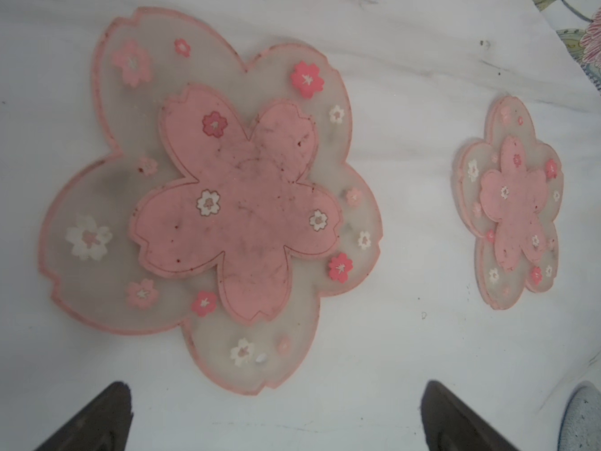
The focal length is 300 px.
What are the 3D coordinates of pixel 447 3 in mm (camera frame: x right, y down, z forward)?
(102, -145, 222)

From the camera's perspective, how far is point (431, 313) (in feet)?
0.66

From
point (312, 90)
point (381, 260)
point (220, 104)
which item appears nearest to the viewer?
point (220, 104)

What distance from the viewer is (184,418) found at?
0.12m

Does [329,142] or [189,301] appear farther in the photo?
[329,142]

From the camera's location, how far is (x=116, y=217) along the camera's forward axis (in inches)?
4.28

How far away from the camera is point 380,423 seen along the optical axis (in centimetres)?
17.4

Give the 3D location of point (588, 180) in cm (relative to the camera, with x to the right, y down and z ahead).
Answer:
(29.3, -4.2, 33.4)

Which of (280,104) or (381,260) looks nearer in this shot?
(280,104)

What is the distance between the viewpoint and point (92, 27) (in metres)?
0.11

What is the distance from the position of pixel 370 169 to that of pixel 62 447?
0.544ft

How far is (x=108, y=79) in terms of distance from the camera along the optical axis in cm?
10.7

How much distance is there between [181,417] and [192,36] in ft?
0.48

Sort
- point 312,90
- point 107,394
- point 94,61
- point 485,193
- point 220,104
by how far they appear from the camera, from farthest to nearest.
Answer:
point 485,193, point 312,90, point 220,104, point 94,61, point 107,394

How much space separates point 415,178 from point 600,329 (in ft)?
0.99

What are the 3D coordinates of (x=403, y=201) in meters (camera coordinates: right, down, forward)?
(0.062, -0.014, 0.190)

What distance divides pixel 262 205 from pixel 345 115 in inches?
2.68

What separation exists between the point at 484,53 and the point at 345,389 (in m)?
0.25

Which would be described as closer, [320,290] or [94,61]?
[94,61]

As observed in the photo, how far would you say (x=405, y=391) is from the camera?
185 mm

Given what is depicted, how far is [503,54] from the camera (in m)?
0.26

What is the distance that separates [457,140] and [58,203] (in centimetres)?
23.2

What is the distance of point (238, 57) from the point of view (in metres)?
0.14
